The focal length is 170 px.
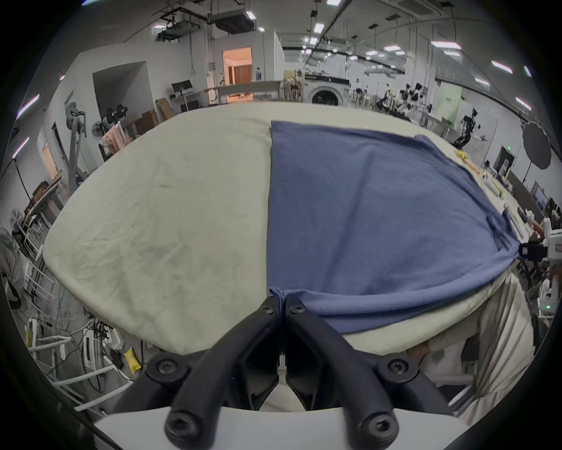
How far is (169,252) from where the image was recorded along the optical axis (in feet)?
0.480

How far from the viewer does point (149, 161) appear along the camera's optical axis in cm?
29.6

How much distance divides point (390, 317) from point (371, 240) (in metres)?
0.089

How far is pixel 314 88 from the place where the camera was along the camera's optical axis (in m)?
1.584

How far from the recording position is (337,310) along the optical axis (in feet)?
0.339

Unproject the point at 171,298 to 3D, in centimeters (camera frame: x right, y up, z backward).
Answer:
(-10.1, -6.7, -12.1)

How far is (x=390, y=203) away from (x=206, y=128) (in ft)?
1.696

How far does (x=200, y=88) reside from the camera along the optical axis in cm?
426.8

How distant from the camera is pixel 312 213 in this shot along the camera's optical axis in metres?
0.189

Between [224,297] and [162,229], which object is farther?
[162,229]

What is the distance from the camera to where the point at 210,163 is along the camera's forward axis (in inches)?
10.41

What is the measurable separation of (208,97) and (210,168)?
6938 millimetres

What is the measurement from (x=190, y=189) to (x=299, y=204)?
155 mm

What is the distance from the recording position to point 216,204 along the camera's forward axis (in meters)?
0.193

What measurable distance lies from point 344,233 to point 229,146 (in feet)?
0.919

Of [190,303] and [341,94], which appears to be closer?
[190,303]

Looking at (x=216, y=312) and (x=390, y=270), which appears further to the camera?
(x=390, y=270)

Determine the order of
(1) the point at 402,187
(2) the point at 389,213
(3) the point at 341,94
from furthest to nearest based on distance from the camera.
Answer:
(3) the point at 341,94 > (1) the point at 402,187 > (2) the point at 389,213

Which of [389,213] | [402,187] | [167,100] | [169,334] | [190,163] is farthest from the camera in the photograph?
[167,100]

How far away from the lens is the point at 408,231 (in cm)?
17.4

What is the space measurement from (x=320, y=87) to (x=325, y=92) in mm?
114

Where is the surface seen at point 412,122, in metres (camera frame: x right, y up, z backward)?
(3.720, 2.907, -3.124)

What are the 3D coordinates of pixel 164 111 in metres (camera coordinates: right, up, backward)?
(-3.581, 3.488, -3.444)
